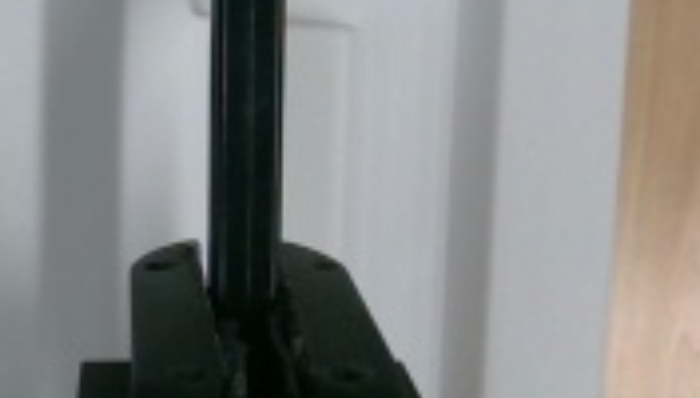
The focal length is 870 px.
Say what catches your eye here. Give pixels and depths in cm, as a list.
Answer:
- black handle (244,33): 9.0 cm

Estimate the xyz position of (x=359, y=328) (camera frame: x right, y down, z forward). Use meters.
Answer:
(0.001, 0.013, 0.088)

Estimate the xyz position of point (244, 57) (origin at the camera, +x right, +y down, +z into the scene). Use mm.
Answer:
(-11, -14, 90)

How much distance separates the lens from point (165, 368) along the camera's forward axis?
7.7 centimetres

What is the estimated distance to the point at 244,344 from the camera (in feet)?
0.30

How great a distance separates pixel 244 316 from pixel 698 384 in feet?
1.19

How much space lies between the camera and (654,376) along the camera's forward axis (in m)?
0.40

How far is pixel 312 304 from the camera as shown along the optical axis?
9.2 cm

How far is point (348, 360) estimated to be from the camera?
0.08 metres

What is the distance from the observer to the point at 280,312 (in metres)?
0.09

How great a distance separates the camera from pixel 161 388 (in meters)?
0.07

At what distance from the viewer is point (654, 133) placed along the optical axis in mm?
389
